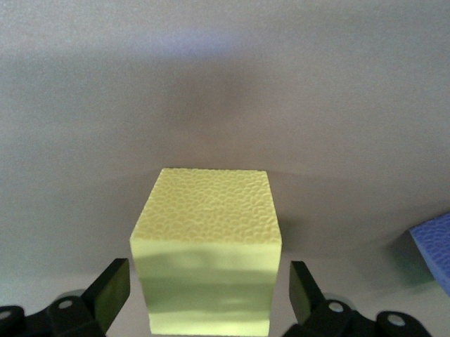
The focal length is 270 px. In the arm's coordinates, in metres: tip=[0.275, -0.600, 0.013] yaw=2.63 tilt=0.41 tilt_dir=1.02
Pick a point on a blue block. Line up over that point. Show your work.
Blue block: pixel (432, 234)
Where the gripper would land: (210, 274)
Error right in the picture ≈ 0.133 m
Error up in the picture ≈ 0.020 m
Picture right, in the arm's axes = (cos(yaw), sin(yaw)) = (cos(2.63), sin(2.63)) = (-0.872, 0.490)
Picture up, in the arm's axes = (-sin(yaw), cos(yaw)) = (-0.490, -0.872)
Move = error right × picture right + error up × picture up = 0.133 × (-0.872, 0.490) + 0.020 × (-0.490, -0.872) = (-0.126, 0.048) m
New position = tip + move = (0.275, -0.600) + (-0.126, 0.048) = (0.149, -0.552) m
Length of the move = √((-0.126)² + 0.048²) = 0.135 m
Already lined up (within 0.02 m)? 0.135 ≥ 0.02, so no
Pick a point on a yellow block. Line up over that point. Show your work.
Yellow block: pixel (205, 241)
Where the gripper would land: (210, 274)
Error right in the picture ≈ 0.004 m
Error up in the picture ≈ 0.058 m
Picture right, in the arm's axes = (cos(yaw), sin(yaw)) = (cos(2.63), sin(2.63)) = (-0.872, 0.490)
Picture up, in the arm's axes = (-sin(yaw), cos(yaw)) = (-0.490, -0.872)
Move = error right × picture right + error up × picture up = 0.004 × (-0.872, 0.490) + 0.058 × (-0.490, -0.872) = (-0.032, -0.049) m
New position = tip + move = (0.275, -0.600) + (-0.032, -0.049) = (0.243, -0.649) m
Length of the move = √((-0.032)² + (-0.049)²) = 0.059 m
Already lined up (within 0.02 m)? 0.059 ≥ 0.02, so no
